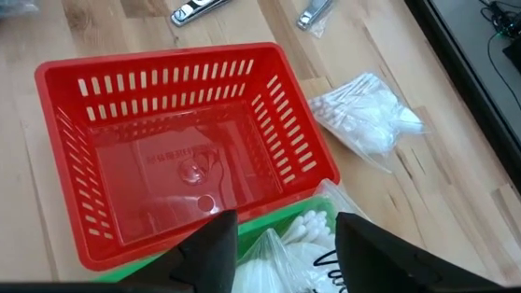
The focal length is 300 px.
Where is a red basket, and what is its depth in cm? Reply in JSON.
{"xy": [186, 139], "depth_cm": 23.1}
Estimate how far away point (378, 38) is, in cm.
35.7
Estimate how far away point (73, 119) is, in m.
0.186
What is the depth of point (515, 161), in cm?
34.4
